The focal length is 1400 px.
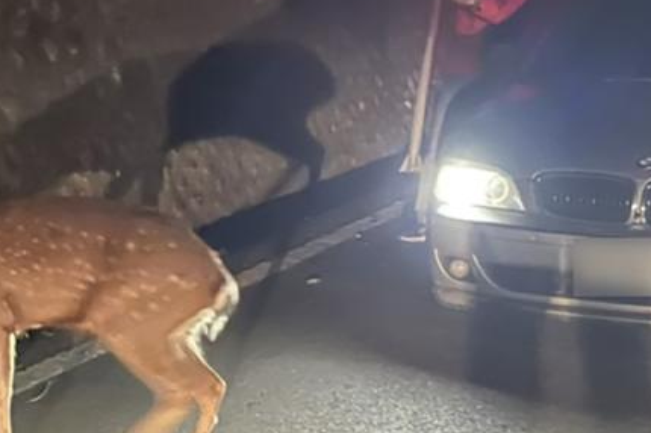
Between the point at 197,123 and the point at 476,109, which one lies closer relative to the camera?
the point at 476,109

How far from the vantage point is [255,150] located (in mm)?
11189

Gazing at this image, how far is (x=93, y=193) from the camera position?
9130mm

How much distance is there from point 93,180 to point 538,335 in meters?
3.48

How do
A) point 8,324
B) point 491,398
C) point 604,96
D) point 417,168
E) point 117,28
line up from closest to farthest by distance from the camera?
point 8,324
point 491,398
point 604,96
point 417,168
point 117,28

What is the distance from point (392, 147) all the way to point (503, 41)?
5034mm

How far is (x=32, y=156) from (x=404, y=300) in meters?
2.65

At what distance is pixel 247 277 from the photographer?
8.14 meters

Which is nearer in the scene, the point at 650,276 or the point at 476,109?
the point at 650,276

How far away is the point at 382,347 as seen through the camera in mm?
6835

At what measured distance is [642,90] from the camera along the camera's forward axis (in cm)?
733

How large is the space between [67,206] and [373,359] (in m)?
1.96

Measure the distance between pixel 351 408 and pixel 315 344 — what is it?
3.05 ft

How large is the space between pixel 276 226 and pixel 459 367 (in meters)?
3.36

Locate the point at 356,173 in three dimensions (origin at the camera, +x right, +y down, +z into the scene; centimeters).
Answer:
(27, -38, 1219)

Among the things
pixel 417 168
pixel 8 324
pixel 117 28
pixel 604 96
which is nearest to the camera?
pixel 8 324

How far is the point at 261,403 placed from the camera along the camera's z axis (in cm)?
599

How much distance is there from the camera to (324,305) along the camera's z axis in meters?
7.60

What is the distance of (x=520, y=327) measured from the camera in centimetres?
721

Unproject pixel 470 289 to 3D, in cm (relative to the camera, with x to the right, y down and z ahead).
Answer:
(70, 36, 682)

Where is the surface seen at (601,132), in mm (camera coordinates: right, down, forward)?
(1325, -404, 6793)

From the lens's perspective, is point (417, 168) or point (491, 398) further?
point (417, 168)

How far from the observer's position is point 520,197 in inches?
261
